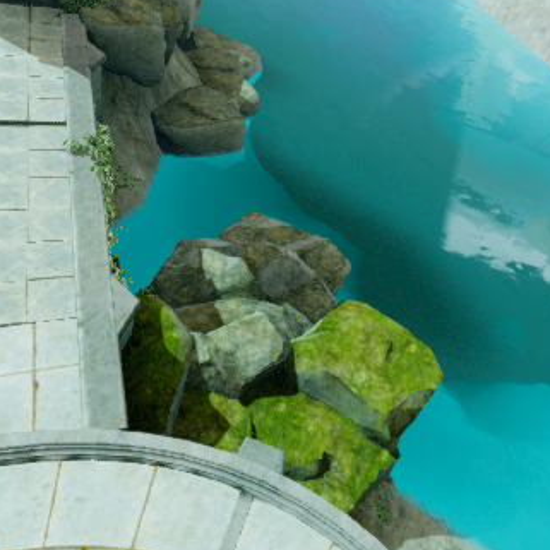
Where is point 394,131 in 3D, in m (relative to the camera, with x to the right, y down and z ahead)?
(8.75, -10.49, 38.03)

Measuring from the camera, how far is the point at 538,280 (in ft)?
109

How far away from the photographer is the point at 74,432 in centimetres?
981

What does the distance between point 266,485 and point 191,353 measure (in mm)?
4104

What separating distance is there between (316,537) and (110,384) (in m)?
4.43

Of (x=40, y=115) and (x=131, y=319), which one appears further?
(x=40, y=115)

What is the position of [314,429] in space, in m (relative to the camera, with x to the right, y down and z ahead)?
(1.04, 3.64, 13.56)

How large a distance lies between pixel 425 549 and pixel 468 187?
26.2 meters

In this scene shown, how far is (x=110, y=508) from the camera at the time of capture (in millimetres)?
9371

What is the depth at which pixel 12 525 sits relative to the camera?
904cm

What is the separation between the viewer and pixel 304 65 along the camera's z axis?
40.3 metres

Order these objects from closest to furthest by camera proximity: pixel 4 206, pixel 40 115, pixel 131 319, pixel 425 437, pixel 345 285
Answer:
1. pixel 131 319
2. pixel 4 206
3. pixel 40 115
4. pixel 425 437
5. pixel 345 285

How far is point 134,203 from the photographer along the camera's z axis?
2029 centimetres

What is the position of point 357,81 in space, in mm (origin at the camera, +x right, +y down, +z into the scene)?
(6558, -15329, 41442)

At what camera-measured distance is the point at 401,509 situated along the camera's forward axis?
14.9m

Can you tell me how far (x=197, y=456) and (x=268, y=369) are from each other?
4.22m

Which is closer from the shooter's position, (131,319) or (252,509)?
(252,509)

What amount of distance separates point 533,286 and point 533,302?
1108mm

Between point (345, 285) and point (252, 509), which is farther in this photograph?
point (345, 285)

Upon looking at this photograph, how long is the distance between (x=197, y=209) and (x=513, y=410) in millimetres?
14844

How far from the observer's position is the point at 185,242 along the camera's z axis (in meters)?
18.0

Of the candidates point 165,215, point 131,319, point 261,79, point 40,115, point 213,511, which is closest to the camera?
point 213,511

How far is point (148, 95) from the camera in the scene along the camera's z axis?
21.5 meters
